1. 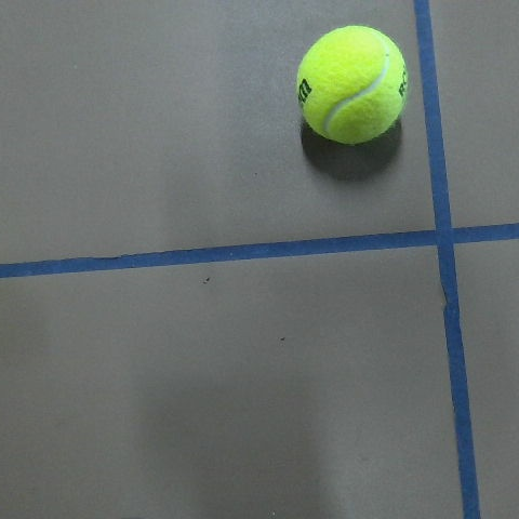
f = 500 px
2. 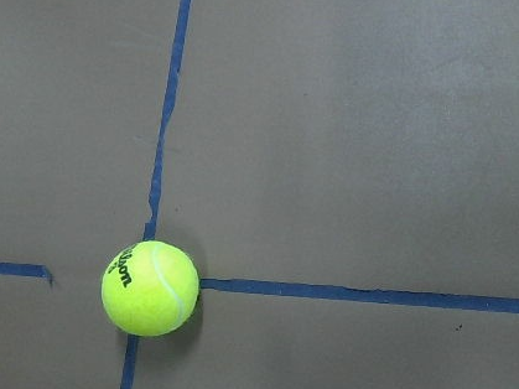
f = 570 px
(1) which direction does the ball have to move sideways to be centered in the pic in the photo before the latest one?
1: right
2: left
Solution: 2
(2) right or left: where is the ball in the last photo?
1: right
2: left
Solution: 2
